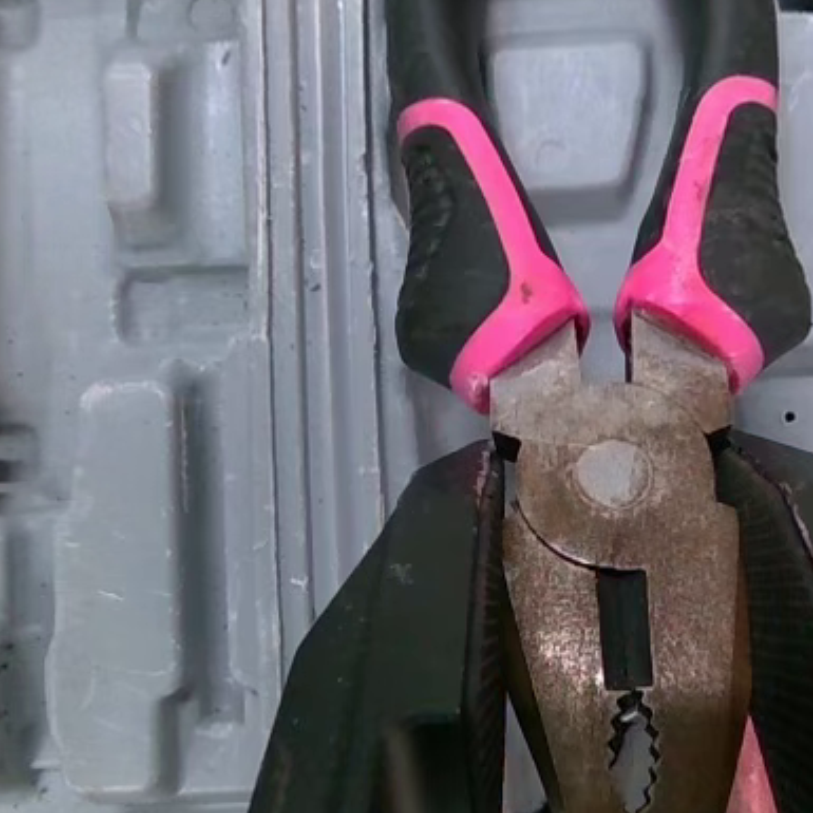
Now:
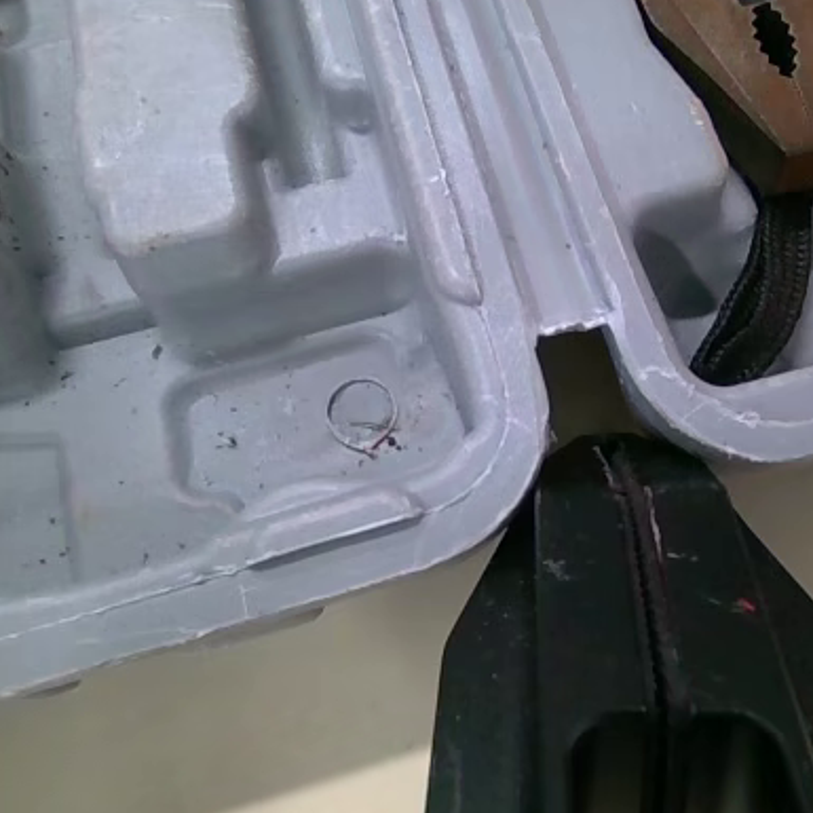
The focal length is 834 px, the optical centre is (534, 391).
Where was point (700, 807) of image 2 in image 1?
on the gripper
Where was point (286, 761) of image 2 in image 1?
out of view
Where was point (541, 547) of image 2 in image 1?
on the gripper
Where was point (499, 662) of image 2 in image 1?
on the gripper
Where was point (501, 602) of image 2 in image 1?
on the gripper
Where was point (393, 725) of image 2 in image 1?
out of view
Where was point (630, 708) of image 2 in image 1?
on the gripper
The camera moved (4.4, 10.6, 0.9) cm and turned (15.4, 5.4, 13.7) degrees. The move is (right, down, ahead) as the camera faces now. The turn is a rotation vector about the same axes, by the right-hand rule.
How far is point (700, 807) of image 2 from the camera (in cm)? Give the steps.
Match in image 1: it moves with the camera, so can't triangulate
Depth ≈ 6.1 cm
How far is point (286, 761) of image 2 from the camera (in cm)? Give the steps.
Match in image 1: out of view, so can't triangulate
Depth ≈ 8.9 cm
